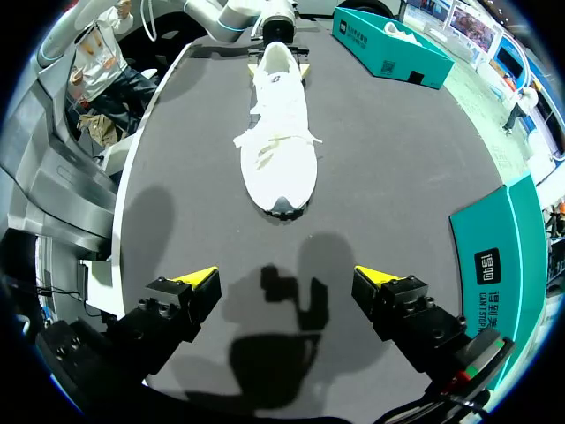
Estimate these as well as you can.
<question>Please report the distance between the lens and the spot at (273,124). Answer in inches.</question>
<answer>8.7in</answer>
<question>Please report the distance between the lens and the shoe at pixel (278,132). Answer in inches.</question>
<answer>8.7in</answer>
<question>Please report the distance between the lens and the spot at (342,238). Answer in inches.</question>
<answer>9.6in</answer>
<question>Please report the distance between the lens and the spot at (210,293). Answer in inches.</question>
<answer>3.7in</answer>
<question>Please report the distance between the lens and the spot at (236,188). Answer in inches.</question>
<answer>10.8in</answer>
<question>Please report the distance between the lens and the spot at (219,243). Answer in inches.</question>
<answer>9.7in</answer>
